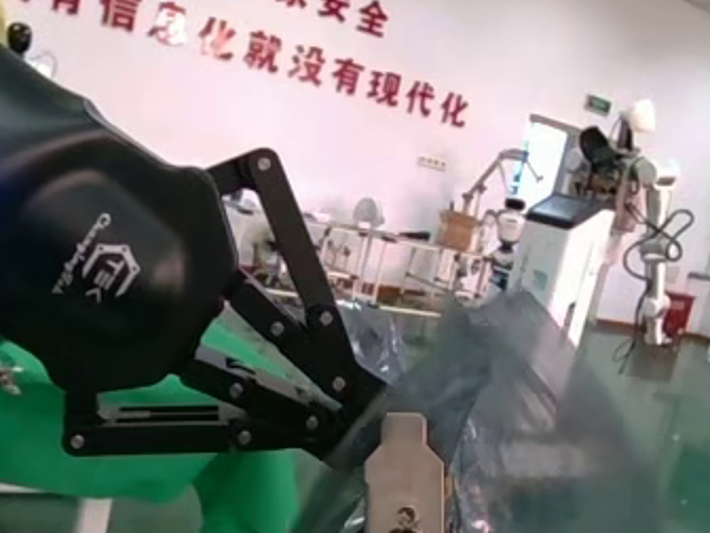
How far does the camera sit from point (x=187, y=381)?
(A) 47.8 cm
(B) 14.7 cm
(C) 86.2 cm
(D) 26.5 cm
D

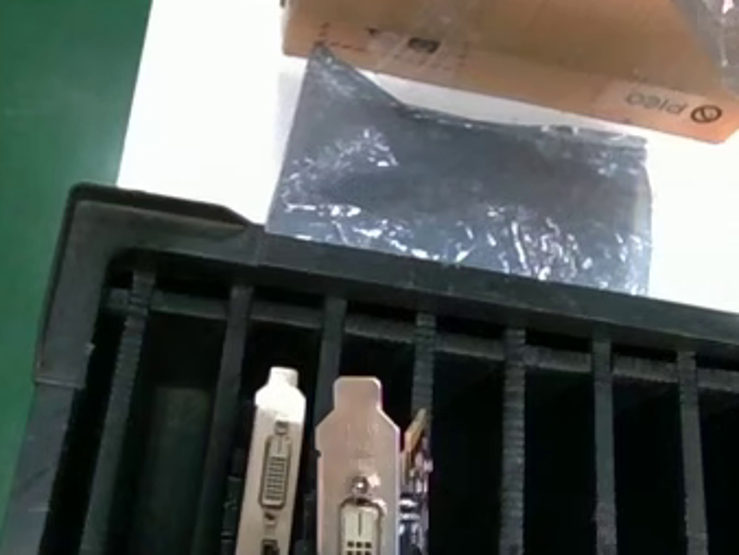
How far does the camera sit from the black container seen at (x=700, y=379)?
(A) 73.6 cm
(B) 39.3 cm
B

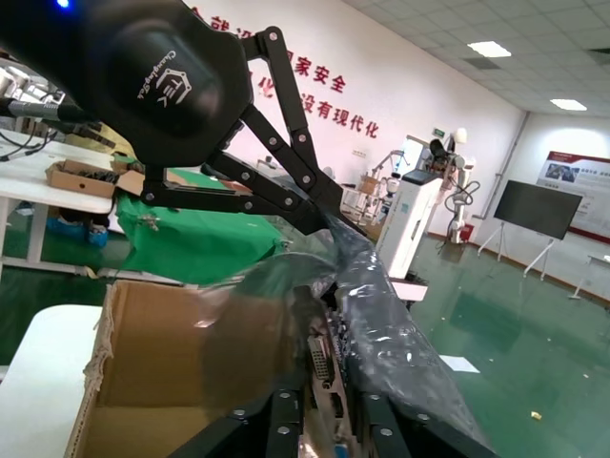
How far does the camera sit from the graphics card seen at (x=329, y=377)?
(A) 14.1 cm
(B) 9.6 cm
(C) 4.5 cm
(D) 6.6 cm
A

